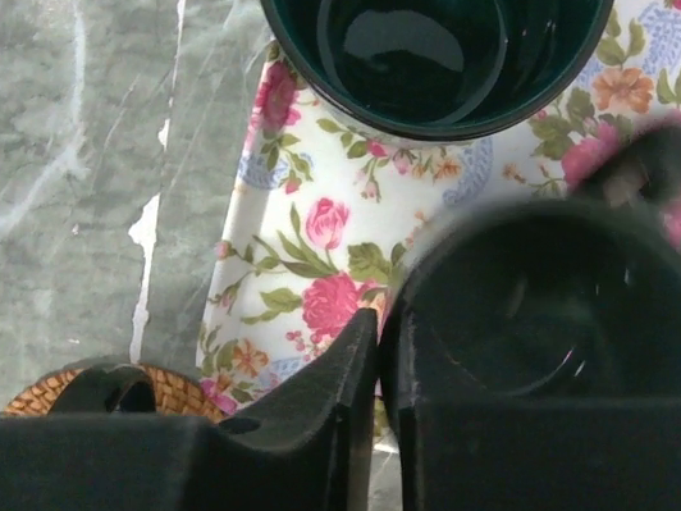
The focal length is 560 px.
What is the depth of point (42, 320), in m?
0.217
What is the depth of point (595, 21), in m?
0.136
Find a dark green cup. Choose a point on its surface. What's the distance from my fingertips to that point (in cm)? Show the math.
Where the fingertips would meet: pixel (391, 319), depth: about 14.9 cm
Dark green cup: pixel (438, 35), depth: about 21.2 cm
Forward = object depth - fingertip depth = 21.2 - 14.9 = 6.3 cm
Right of the fingertips: about 1.5 cm
Down from the fingertips: about -10.1 cm
Distance = sqrt(forward^2 + right^2 + down^2) = sqrt(6.3^2 + 1.5^2 + (-10.1)^2) = 12.0 cm
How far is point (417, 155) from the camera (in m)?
0.220
